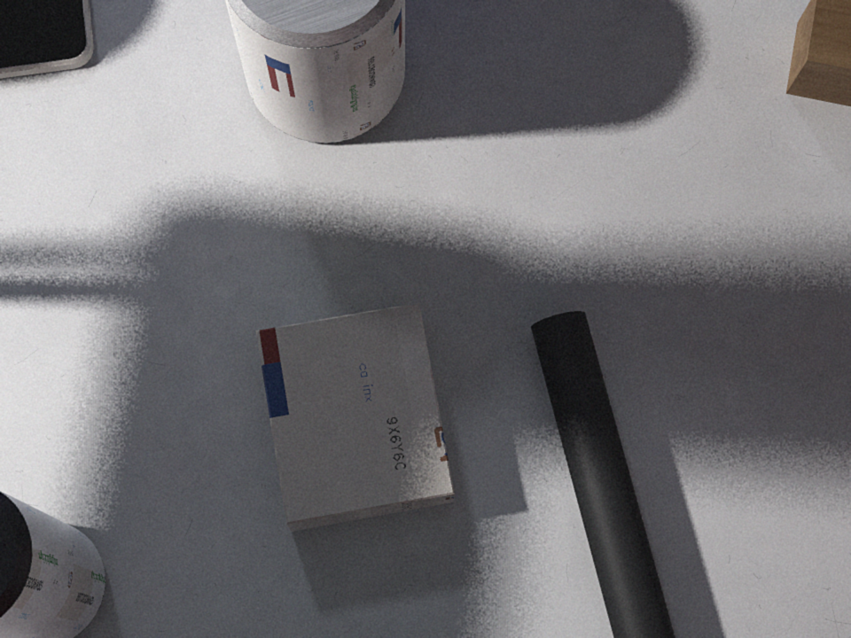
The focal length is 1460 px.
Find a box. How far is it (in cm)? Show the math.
Position in the image: (355, 416)
Edges: (336, 317), (372, 515)
Size in the image = √((372 - 336)² + (515 - 317)²) = 201 px
Actual size ≈ 8.6 cm
Distance from the camera = focal length × actual size / size in the image = 1460 × 8.6 / 201 = 62.5 cm
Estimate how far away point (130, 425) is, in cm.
63.8
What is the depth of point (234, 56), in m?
0.682
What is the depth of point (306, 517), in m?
0.601
